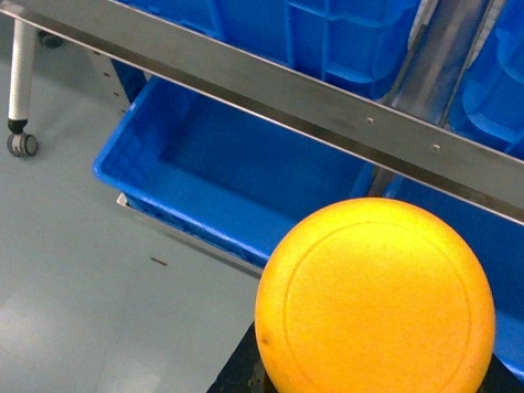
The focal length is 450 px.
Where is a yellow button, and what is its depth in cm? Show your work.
Location: (374, 319)
Edges: (255, 320), (494, 320)
Size in pixels = 494 − 255 = 239 px
True size ≈ 3.7 cm
Distance = focal length × true size / size in pixels = 450 × 3.7 / 239 = 7.0 cm
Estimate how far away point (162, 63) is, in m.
0.429
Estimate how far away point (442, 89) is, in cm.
34.2
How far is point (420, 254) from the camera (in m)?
0.071
